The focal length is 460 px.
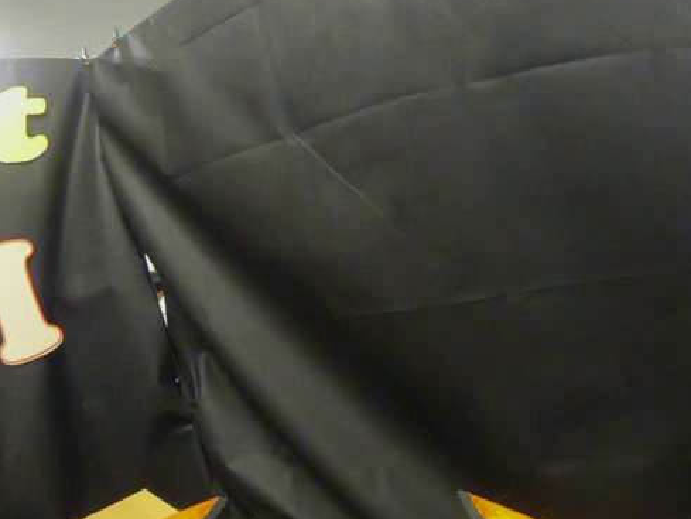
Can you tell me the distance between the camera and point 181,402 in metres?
1.01

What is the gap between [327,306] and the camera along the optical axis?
76.9 cm

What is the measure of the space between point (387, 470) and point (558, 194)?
598 mm

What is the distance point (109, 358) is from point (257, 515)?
1.843 ft

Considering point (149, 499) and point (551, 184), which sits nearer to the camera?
point (551, 184)

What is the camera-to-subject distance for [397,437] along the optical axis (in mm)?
730

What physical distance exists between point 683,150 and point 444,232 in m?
0.38

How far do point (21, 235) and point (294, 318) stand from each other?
0.70m

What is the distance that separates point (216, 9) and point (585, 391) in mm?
1100

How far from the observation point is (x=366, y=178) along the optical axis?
70.1cm

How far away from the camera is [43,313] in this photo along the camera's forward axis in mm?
861

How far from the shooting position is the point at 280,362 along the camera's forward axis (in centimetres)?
83.2

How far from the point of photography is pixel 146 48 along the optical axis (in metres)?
0.97

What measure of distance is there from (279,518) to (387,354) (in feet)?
1.79

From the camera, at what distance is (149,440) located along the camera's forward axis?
0.94 metres

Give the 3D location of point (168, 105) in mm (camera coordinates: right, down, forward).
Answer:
(-397, -413, 925)

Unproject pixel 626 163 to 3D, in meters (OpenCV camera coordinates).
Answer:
(0.371, -0.158, 0.505)

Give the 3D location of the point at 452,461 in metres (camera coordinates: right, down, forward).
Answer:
(0.190, 0.392, 0.690)

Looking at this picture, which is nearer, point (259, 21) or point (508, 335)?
point (508, 335)

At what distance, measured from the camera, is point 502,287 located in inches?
24.21

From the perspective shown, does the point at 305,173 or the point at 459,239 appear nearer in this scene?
the point at 459,239
